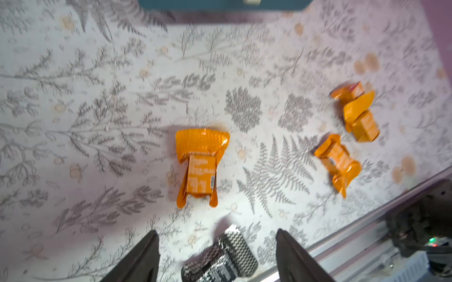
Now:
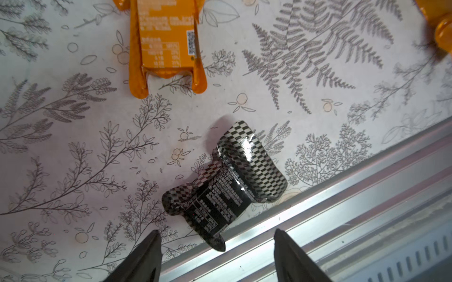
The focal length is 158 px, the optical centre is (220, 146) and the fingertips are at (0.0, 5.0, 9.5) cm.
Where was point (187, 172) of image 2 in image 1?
[196, 252]
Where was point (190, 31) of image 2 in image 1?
[212, 176]
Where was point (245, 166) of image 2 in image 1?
[234, 252]
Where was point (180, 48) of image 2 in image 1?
[206, 183]
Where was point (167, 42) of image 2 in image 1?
[200, 180]
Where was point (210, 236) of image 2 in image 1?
out of view
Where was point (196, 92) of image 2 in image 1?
[211, 205]
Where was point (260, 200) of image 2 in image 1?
[241, 275]
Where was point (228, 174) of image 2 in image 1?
[223, 257]
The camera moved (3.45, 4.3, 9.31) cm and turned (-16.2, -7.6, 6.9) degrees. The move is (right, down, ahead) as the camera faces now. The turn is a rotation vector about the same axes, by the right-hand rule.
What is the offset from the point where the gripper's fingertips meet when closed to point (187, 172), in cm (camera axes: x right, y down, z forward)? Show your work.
Same point in image 1: (196, 252)
Lens distortion: small
Without the rotation = (196, 252) rotated by (16.2, 7.6, -6.9) degrees = (228, 197)
Shift in x = 228 - 187 = 41 px
Pixels from centre = 228 - 220 = 8 px
Depth = (focal length × move right - pixels from centre × move ahead) / shift = (158 × 3.45 - 8 × 9.31) / 41 = (545.1 - 74.48) / 41 = 470.62 / 41 = 11.5 cm
Right of the camera = (x - centre x) × depth / focal length = (187 - 220) × 11.5 / 158 = -2.4 cm
Down from the camera = (y - centre y) × depth / focal length = (172 - 146) × 11.5 / 158 = 1.9 cm
Offset = (right, down, depth) - fingertips = (-2.4, 1.9, 11.5) - (0.0, 5.0, 9.5) = (-2.4, -3.1, 2.0) cm
If I closed now, would that point be between the fingertips? no
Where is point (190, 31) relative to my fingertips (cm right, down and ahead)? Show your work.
Same point in image 1: (212, 176)
Lens distortion: small, but non-square pixels can throw off triangulation
Estimated depth ≈ 9.4 cm
Right of the camera ≈ -1.8 cm
Down from the camera ≈ -6.4 cm
Offset = (right, down, depth) - fingertips = (-1.8, -6.4, 9.4) - (0.0, 5.0, 9.5) = (-1.8, -11.4, -0.1) cm
If I closed now, would that point be between the fingertips? no
